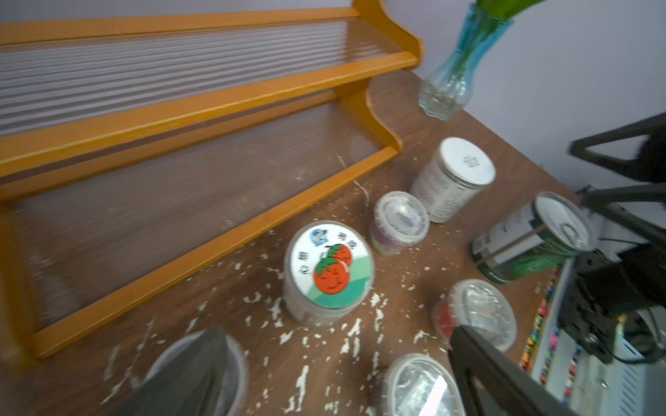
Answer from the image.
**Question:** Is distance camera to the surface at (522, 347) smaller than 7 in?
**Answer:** No

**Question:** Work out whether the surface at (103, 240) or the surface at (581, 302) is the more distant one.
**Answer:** My answer is the surface at (581, 302).

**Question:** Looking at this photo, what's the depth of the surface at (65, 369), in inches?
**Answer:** The surface at (65, 369) sits about 7.9 in away.

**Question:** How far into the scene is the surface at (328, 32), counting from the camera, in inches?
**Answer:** That's 12.3 in.

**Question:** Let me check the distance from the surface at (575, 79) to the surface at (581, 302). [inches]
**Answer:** My estimate is 16.4 in.

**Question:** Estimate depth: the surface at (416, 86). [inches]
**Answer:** That's 24.4 in.

